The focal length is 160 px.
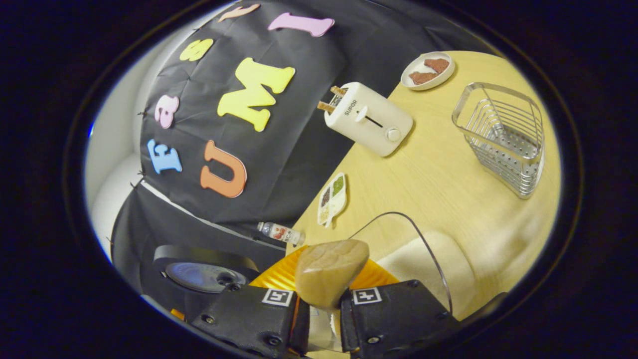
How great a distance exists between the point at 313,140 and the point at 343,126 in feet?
1.28

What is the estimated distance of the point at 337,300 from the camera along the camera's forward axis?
0.07 metres

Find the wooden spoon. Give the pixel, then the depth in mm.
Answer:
[330,272], 64 mm

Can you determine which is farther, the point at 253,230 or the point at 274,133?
the point at 253,230

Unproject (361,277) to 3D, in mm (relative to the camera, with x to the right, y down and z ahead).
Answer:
(26, 71, 87)

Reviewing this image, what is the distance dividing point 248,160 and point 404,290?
0.81 m

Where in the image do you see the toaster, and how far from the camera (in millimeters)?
[369,119], 278 millimeters

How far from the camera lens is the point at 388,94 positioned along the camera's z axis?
0.53 m

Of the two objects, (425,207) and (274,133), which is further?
(274,133)

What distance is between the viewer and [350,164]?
22.22 inches

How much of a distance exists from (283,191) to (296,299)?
30.35 inches

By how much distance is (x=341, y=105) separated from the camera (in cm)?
28.0

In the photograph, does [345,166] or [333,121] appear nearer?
[333,121]

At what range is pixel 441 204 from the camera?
193 millimetres

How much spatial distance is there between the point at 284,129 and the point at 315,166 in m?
0.24

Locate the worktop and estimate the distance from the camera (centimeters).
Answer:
(439, 174), 21.6 centimeters

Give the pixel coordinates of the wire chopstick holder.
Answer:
(503, 134)

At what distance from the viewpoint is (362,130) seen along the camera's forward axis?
0.30 meters

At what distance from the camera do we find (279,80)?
20.80 inches

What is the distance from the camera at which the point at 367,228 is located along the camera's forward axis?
0.33m

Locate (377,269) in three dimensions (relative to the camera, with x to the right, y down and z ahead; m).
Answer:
(0.039, 0.070, 0.094)
